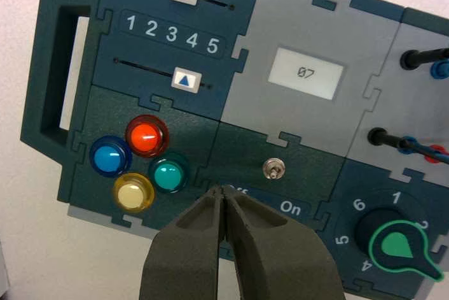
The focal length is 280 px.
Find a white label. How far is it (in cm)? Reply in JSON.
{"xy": [310, 75], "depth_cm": 19.7}
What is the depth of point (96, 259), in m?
0.339
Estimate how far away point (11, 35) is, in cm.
28.3
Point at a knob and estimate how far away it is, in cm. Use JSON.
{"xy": [390, 237], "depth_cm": 20.6}
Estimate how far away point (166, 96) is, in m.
0.204
